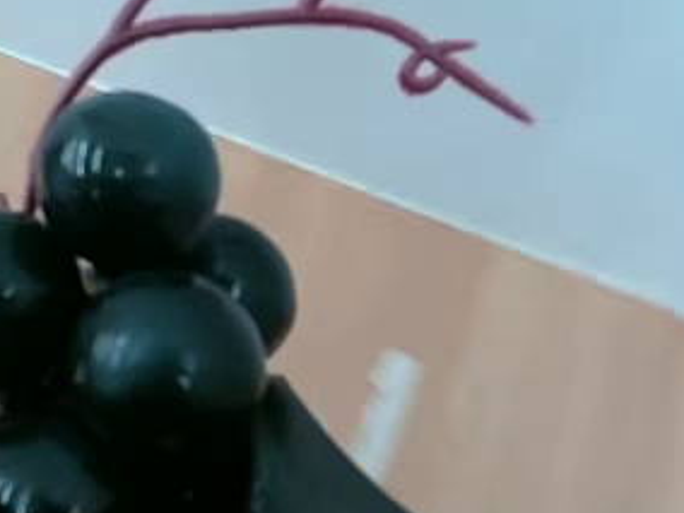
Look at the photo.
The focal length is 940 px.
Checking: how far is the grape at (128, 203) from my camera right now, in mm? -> It's about 105 millimeters away.
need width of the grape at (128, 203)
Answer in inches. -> Maybe 0.8 inches.
